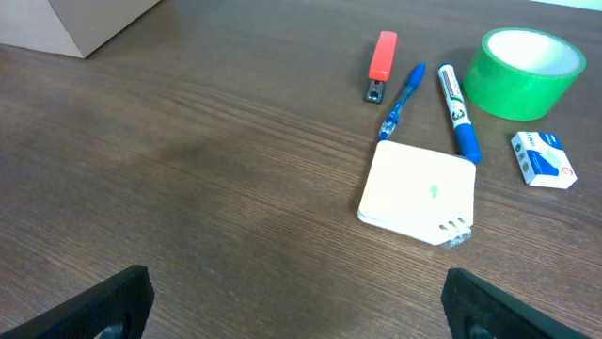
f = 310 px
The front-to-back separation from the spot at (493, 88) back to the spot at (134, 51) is 9.0 cm.
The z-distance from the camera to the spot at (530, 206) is 24.1 cm.
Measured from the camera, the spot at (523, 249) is 21.9 cm away.
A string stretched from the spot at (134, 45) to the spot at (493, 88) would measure 42.1 cm.
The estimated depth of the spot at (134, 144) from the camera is 28.4 cm.
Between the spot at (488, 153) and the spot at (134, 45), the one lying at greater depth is the spot at (134, 45).
